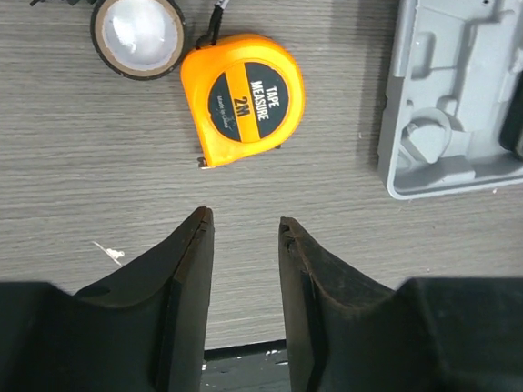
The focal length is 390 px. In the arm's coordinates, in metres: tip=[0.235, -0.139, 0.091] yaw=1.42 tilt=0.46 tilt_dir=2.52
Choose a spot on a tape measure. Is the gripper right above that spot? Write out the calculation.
Tape measure: pixel (242, 78)
Spot straight below the gripper: (218, 159)
Offset right in the image ≈ 0.012 m
Offset up in the image ≈ 0.041 m
Image right, in the arm's axes = (cos(yaw), sin(yaw)) = (cos(1.42), sin(1.42)) = (0.150, 0.989)
Image up, in the arm's axes = (-sin(yaw), cos(yaw)) = (-0.989, 0.150)
Move = offset right × image right + offset up × image up = 0.012 × (0.150, 0.989) + 0.041 × (-0.989, 0.150) = (-0.039, 0.018) m
Goal = tip + move = (0.235, -0.139) + (-0.039, 0.018) = (0.196, -0.121) m
Distance to move = √((-0.039)² + 0.018²) = 0.043 m
Lined up (within 0.02 m)? 0.043 ≥ 0.02, so no
